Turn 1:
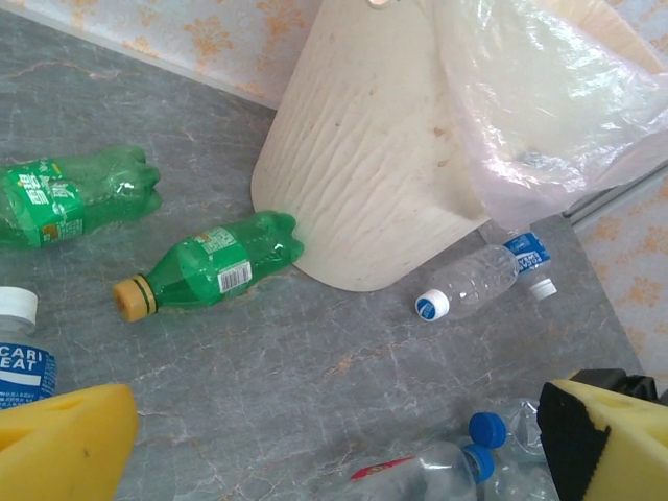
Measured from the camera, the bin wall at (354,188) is 324 mm away.
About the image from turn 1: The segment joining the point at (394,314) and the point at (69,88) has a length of 411 mm.
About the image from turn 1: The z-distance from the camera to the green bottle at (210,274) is 314 mm.
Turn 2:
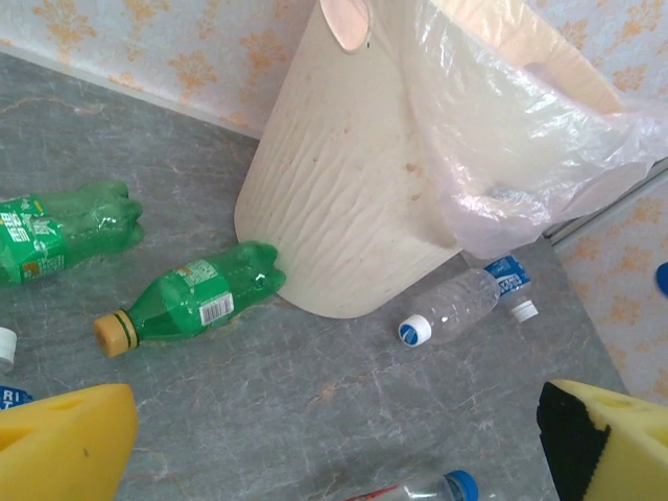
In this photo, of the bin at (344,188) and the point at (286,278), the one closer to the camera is the bin at (344,188).
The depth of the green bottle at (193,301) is 318 mm.
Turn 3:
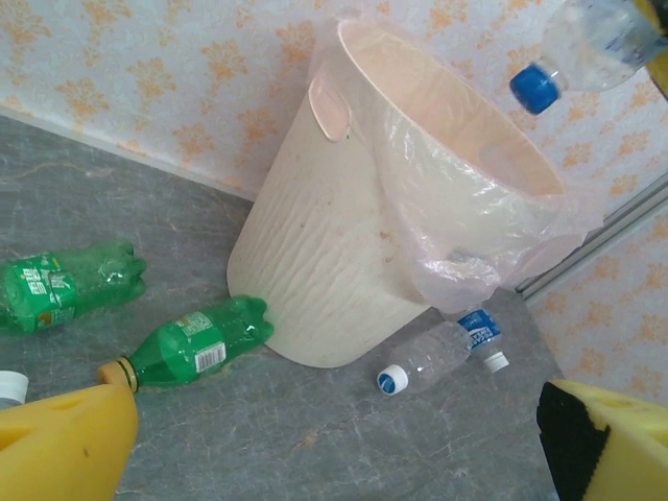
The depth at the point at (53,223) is 425 mm.
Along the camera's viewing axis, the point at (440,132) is 511 mm out.
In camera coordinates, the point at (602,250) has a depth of 823 mm.
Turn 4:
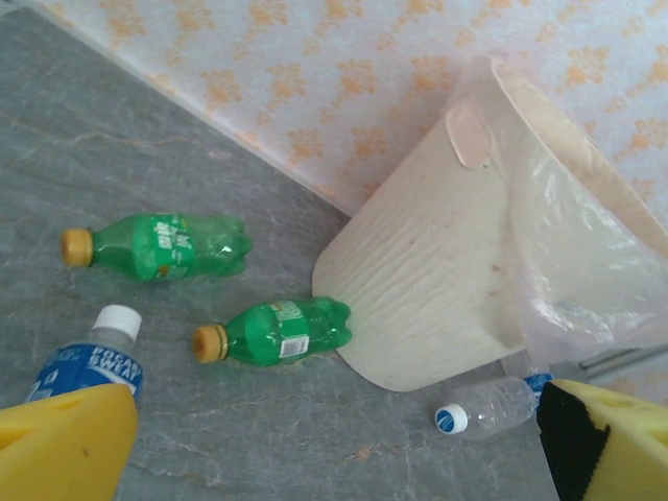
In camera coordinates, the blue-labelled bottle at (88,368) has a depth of 256 mm.
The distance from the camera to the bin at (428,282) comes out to 367 mm.
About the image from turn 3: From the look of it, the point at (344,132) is 307 mm from the camera.
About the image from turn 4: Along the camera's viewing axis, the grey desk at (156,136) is 493 mm out.
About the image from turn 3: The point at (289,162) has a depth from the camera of 374 mm.
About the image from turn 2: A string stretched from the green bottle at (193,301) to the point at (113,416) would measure 239 mm.
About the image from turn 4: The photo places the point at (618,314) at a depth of 291 mm.
